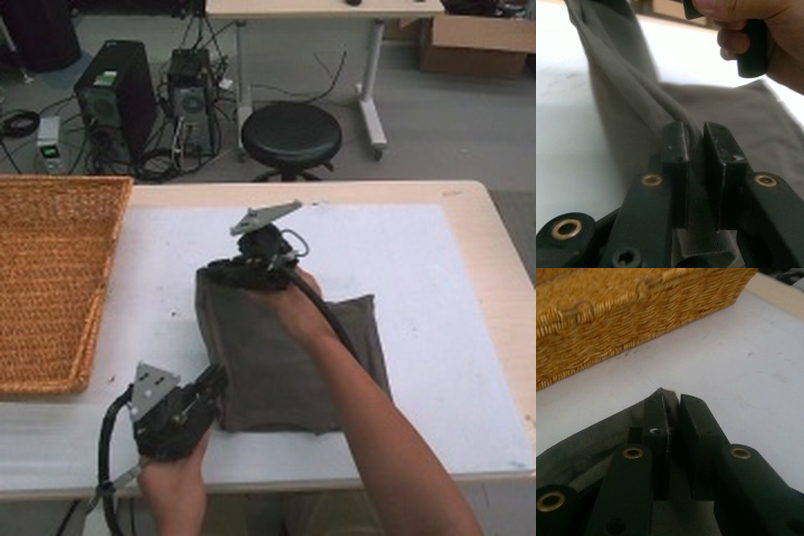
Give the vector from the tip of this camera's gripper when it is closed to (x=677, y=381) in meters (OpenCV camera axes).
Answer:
(0.007, -0.028, 0.148)

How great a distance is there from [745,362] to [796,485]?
0.449 feet

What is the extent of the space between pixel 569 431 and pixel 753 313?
0.900 ft

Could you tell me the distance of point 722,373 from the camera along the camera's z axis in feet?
0.865

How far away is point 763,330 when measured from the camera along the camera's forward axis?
306 millimetres

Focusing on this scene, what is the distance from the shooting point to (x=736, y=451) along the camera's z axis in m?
0.075

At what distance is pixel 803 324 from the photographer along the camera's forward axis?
1.013 ft

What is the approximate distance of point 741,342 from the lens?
0.967 feet

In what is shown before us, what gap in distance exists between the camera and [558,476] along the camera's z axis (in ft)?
0.325

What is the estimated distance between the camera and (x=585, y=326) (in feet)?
0.747

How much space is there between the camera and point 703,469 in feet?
0.264

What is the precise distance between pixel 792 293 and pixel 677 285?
8.07 inches

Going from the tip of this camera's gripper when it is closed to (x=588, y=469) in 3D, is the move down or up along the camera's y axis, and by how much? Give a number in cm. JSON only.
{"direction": "down", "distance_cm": 2.2}

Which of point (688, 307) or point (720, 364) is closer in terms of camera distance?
point (720, 364)

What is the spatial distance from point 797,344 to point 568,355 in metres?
0.255

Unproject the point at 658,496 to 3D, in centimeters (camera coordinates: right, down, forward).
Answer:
(-0.4, 3.1, 8.0)

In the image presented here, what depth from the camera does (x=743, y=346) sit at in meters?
0.290

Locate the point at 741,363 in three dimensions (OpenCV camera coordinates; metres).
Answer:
(0.077, -0.042, 0.272)

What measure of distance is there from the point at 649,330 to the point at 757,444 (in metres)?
0.176

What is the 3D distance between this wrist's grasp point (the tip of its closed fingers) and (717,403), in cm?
13.4

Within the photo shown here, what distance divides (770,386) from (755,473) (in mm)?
201

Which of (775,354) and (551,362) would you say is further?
(775,354)

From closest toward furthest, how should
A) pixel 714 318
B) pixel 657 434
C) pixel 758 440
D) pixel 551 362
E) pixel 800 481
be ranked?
pixel 657 434
pixel 800 481
pixel 758 440
pixel 551 362
pixel 714 318

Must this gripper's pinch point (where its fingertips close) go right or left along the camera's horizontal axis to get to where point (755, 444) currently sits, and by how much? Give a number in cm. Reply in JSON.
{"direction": "right", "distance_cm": 7.1}

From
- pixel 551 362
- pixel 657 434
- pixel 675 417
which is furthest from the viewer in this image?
pixel 551 362

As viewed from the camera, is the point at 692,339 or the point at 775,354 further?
the point at 692,339

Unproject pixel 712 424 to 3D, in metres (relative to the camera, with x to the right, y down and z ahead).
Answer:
(0.015, 0.008, 0.086)
